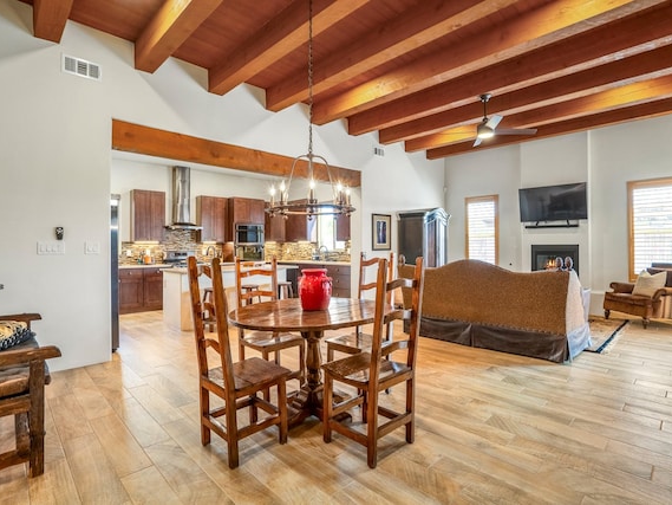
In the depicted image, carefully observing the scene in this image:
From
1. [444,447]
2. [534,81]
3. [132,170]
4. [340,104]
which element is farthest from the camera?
[132,170]

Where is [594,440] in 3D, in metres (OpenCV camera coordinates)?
(1.53, 1.11, 2.19)

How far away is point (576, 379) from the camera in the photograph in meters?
3.19

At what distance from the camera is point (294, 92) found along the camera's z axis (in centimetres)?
468

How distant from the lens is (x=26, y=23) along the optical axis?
3.45 metres

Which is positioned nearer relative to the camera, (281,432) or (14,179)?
(281,432)

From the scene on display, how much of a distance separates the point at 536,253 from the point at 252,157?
5394 millimetres

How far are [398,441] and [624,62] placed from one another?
4599mm

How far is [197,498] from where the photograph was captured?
177cm

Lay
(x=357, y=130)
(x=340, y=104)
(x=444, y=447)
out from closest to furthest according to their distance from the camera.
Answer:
(x=444, y=447), (x=340, y=104), (x=357, y=130)

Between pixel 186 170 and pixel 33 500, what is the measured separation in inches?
270

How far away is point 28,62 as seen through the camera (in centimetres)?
347

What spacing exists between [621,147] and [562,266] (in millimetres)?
4087

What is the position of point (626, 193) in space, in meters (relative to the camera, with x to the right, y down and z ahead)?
(4.93, -1.00, 6.25)

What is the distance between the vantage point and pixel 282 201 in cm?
295

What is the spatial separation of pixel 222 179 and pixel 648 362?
7941 millimetres

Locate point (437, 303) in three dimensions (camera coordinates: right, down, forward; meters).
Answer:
(1.22, 0.61, 4.50)

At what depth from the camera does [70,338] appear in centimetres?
372

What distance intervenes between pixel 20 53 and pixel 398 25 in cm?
336

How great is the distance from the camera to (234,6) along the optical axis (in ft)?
11.1

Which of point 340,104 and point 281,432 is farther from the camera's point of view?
point 340,104

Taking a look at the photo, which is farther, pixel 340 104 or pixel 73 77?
pixel 340 104

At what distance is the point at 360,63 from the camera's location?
3841mm
